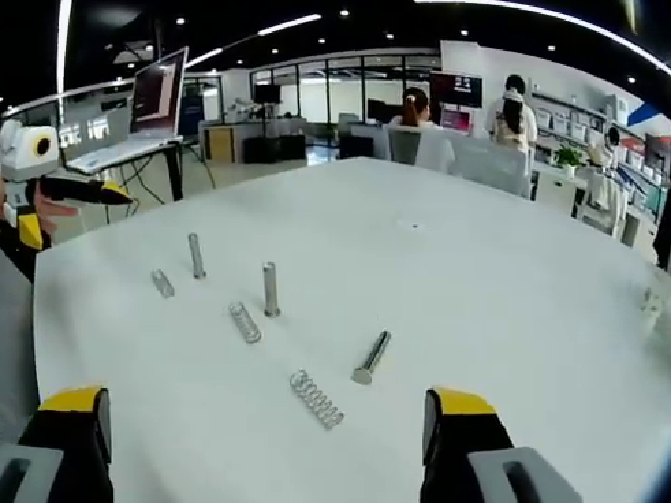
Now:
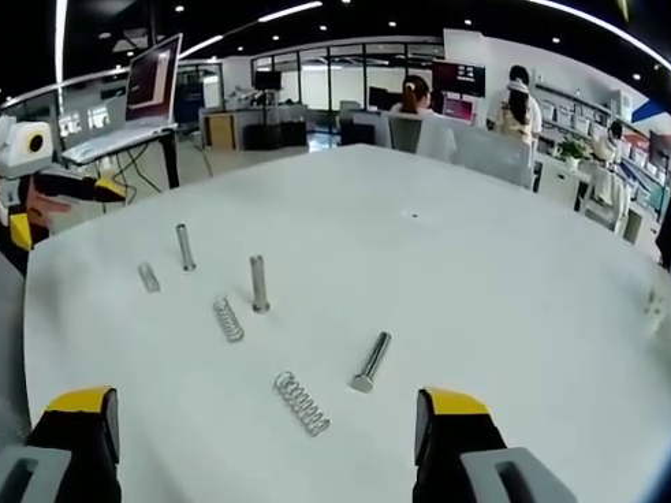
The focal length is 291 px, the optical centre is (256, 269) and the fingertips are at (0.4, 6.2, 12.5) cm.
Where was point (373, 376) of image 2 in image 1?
[373, 369]
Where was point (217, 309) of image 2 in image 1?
[234, 313]
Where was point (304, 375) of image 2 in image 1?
[315, 373]
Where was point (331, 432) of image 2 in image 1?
[342, 425]
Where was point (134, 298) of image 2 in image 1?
[148, 304]
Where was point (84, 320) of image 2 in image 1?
[95, 325]
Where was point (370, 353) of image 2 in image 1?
[371, 349]
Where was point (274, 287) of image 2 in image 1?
[284, 293]
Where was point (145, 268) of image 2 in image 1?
[159, 275]
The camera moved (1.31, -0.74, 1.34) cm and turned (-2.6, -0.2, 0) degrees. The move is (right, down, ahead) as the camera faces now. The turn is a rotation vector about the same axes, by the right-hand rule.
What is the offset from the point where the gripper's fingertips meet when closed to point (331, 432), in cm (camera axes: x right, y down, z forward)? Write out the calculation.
In image 1: (342, 425)
Lens distortion: noticeable, but triangulation still works here
Corrected for the turn = (342, 425) rotated by (2.6, 0.2, 0) degrees = (341, 409)
Parallax in y = 409 - 432 = -23 px
Pixels from centre = 409 - 269 = 140 px
Depth = (focal length * move down - pixels from centre * move ahead) / parallax = (291 * (-0.74) - 140 * 1.34) / (-23) = (-215.34 - 187.6) / (-23) = -402.94 / (-23) = 17.5 cm
Right of the camera ~ 5.2 cm
Down from the camera ~ 11.4 cm
Offset = (right, down, depth) - fingertips = (5.2, 11.4, 17.5) - (0.4, 6.2, 12.5) = (4.8, 5.2, 5.0) cm
Between the fingers? no
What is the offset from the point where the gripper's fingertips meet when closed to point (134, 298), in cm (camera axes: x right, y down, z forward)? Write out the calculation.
In image 1: (148, 304)
Lens distortion: too large to triangulate
Estimated depth ~ 31.4 cm
Right of the camera ~ -14.1 cm
Down from the camera ~ 3.4 cm
Offset = (right, down, depth) - fingertips = (-14.1, 3.4, 31.4) - (0.4, 6.2, 12.5) = (-14.5, -2.8, 18.9) cm
Between the fingers? no
